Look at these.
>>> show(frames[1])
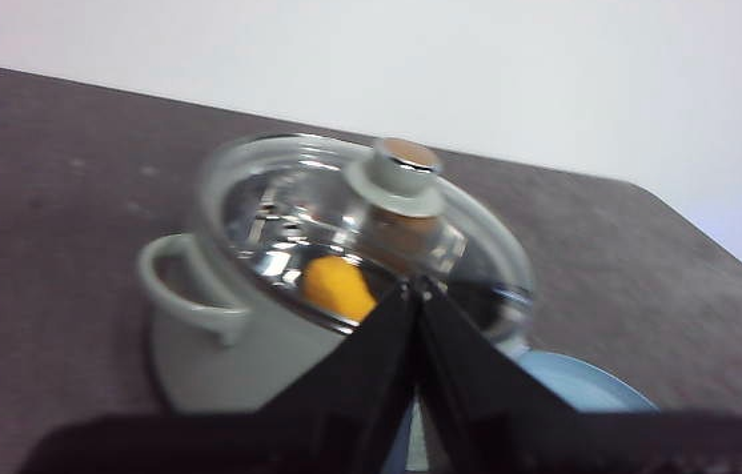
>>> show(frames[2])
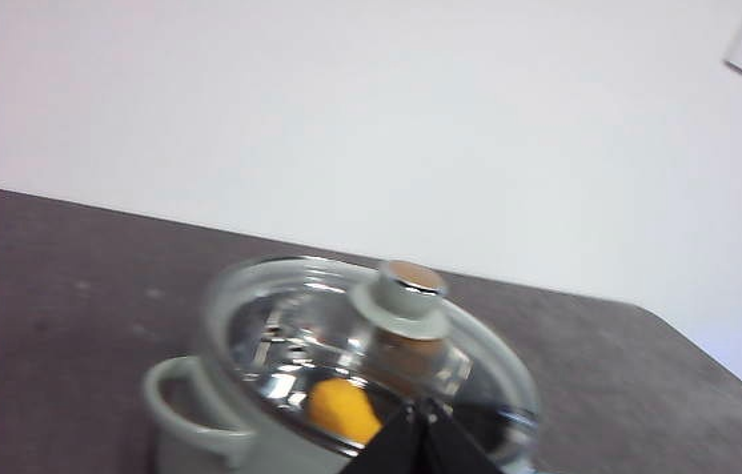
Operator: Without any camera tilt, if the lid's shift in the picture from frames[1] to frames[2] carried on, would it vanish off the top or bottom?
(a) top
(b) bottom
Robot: (b) bottom
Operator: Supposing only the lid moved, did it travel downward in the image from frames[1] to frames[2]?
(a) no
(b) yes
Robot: (b) yes
